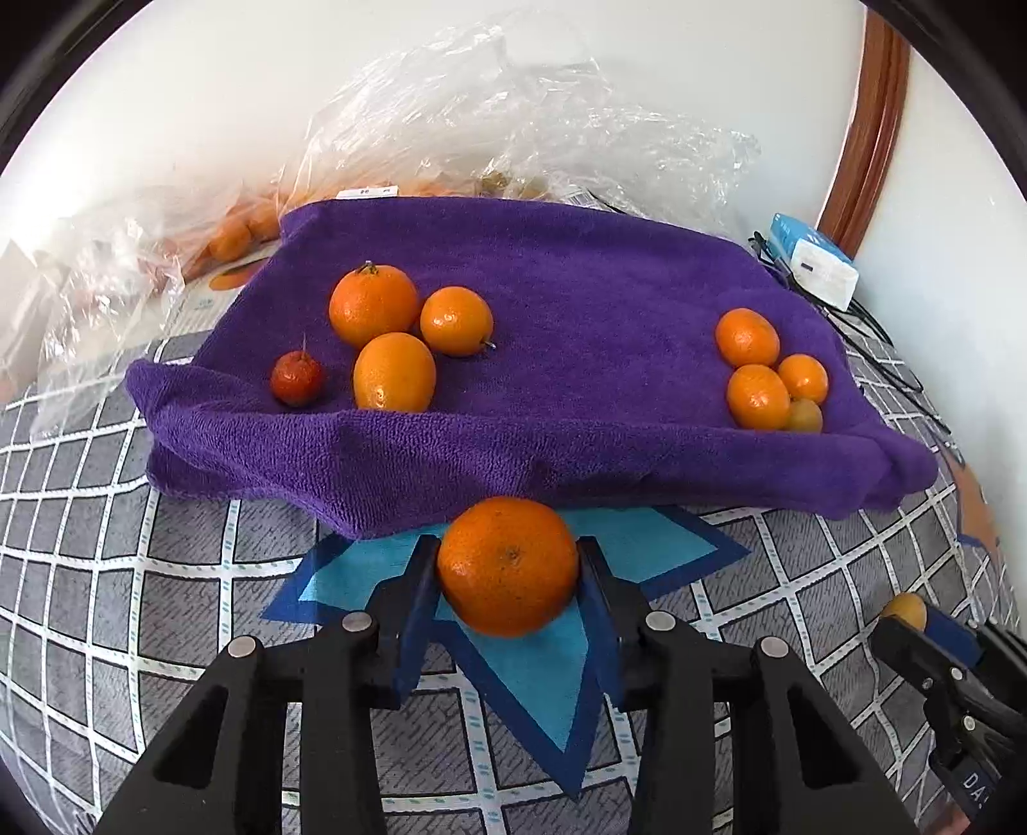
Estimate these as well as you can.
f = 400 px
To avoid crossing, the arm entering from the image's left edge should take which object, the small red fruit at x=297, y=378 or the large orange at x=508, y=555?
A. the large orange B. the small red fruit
B

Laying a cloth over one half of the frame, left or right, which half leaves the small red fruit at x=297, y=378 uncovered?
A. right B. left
A

